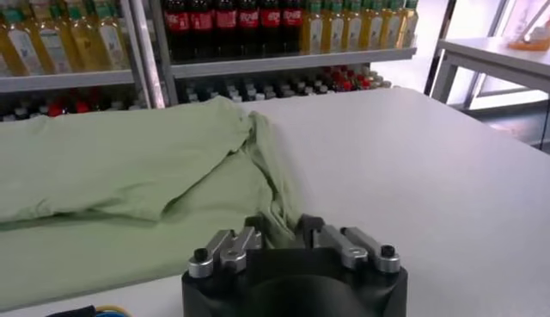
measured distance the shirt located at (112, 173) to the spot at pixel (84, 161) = 48 millimeters.
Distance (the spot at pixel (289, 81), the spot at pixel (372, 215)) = 1040 millimeters.
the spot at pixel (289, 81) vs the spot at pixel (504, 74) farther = The spot at pixel (289, 81).
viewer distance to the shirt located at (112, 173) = 285 millimeters.
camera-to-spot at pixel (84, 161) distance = 305 millimeters.
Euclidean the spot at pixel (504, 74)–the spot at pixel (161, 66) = 958 millimeters.
